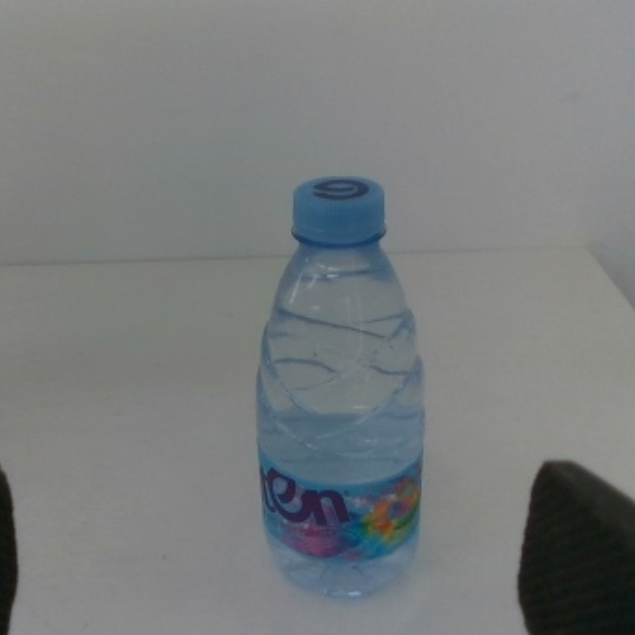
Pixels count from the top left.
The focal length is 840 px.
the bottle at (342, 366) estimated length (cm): 16.2
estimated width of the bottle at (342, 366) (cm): 6.0
